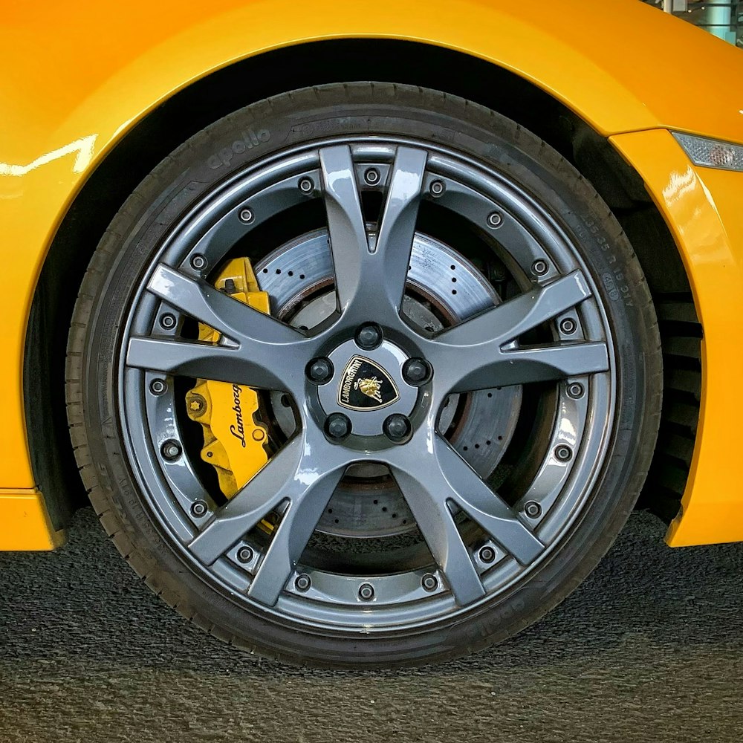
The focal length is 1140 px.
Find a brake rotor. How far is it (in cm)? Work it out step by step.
Pixel: (424, 309)
Edges: (371, 231), (413, 527)
Apparent span = √((413 − 371)² + (527 − 231)²) = 299 px
True span ≈ 35.5 cm
Depth = focal length × true span ÷ apparent span = 1140 × 35.5 ÷ 299 = 135.4 cm
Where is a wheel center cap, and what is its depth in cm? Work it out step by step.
Pixel: (365, 385)
Edges: (340, 378), (399, 395)
Apparent span = √((399 − 340)² + (395 − 378)²) = 61 px
True span ≈ 6.7 cm
Depth = focal length × true span ÷ apparent span = 1140 × 6.7 ÷ 61 = 125.2 cm
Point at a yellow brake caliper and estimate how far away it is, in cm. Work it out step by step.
Pixel: (230, 400)
Edges: (228, 496), (237, 258)
Apparent span = √((237 − 228)² + (496 − 258)²) = 238 px
True span ≈ 27.3 cm
Depth = focal length × true span ÷ apparent span = 1140 × 27.3 ÷ 238 = 130.8 cm
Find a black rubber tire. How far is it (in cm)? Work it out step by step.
Pixel: (232, 158)
Edges: (67, 381), (655, 336)
Apparent span = √((655 − 67)² + (381 − 336)²) = 590 px
True span ≈ 63.7 cm
Depth = focal length × true span ÷ apparent span = 1140 × 63.7 ÷ 590 = 123.1 cm
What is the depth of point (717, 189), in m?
1.191
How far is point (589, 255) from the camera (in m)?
1.231
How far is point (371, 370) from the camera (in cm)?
123.7
